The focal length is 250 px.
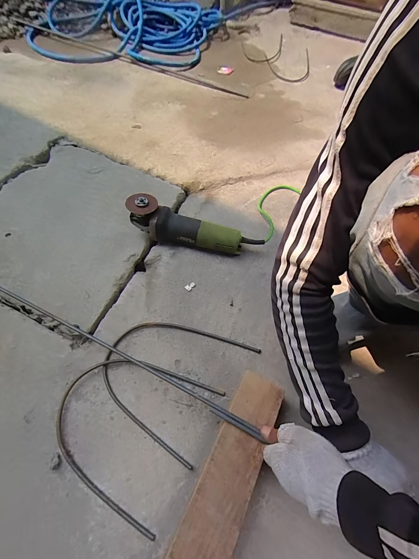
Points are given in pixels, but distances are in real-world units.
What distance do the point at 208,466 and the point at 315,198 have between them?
0.385 m

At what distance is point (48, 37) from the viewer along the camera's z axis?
4.040ft

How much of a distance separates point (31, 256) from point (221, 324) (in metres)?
0.488

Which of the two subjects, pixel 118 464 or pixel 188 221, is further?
pixel 188 221

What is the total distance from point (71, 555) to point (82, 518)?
0.128 ft

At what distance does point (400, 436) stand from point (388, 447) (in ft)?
0.114

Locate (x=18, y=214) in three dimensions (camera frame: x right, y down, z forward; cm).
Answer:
(-51.1, -17.5, 67.5)

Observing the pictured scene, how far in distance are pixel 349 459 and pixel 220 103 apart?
4.201 ft

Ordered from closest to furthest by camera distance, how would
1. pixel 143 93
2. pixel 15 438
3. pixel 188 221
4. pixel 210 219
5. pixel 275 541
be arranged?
pixel 275 541, pixel 15 438, pixel 188 221, pixel 210 219, pixel 143 93

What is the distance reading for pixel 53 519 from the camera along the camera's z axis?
36.6 cm

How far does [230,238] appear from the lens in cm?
61.7

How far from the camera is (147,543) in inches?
14.16

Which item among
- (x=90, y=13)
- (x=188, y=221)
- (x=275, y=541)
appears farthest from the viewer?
(x=90, y=13)

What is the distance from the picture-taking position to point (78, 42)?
1277 millimetres

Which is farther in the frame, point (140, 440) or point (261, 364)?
point (261, 364)

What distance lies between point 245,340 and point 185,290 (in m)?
0.176

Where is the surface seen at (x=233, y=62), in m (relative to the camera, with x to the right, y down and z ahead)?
(0.131, -1.174, 1.364)

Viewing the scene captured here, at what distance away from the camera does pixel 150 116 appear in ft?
3.317

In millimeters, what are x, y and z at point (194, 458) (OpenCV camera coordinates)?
(-24, 292, 411)

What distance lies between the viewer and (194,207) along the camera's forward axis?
74.3cm

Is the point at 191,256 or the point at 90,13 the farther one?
the point at 90,13

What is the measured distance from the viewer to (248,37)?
1.528 metres

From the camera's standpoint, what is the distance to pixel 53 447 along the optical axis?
1.343ft
